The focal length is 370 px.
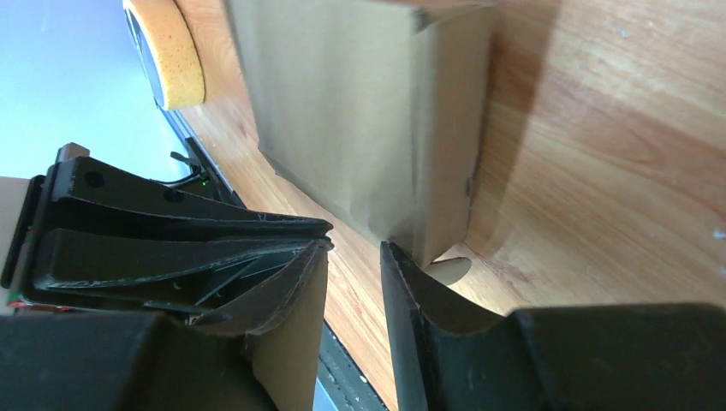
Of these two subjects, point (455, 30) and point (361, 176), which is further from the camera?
point (361, 176)

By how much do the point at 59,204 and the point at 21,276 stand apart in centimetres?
3.1

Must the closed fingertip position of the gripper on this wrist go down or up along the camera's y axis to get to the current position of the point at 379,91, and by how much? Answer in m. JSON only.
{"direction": "up", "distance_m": 0.051}

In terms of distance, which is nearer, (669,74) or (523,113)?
(669,74)

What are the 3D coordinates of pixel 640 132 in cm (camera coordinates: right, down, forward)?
(6.5, -1.7, 8.5)

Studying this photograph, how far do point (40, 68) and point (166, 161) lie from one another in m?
0.256

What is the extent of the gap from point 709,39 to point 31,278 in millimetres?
208

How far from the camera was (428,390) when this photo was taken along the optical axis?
0.228ft

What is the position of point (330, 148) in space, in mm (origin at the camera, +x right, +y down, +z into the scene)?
(-11, -21, 144)

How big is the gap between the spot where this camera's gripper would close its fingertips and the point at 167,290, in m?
0.090

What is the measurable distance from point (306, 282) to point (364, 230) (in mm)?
53

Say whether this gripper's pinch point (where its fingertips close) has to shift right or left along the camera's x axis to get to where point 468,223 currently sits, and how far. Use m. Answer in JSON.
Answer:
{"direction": "right", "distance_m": 0.048}

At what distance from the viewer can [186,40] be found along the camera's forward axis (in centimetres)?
34.1

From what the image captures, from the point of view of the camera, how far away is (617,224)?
0.096m

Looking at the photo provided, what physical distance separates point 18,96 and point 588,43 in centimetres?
73.2

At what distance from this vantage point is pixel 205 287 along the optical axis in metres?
0.185

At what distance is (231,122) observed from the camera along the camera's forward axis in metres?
0.341

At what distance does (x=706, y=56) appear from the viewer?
7.1 centimetres

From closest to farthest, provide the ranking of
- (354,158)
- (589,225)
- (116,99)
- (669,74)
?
(669,74), (589,225), (354,158), (116,99)

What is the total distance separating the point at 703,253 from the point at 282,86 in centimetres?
14.5

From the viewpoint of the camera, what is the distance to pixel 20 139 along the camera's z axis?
22.70 inches

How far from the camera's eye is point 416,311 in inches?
3.14

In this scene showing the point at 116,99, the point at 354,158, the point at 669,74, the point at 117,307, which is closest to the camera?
the point at 669,74

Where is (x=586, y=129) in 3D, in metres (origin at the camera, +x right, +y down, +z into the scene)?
(0.059, -0.019, 0.094)

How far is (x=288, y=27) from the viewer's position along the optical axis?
0.133 metres

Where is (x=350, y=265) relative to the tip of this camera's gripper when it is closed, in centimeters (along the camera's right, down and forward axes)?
(0.0, 2.3, 9.4)

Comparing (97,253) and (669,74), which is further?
(97,253)
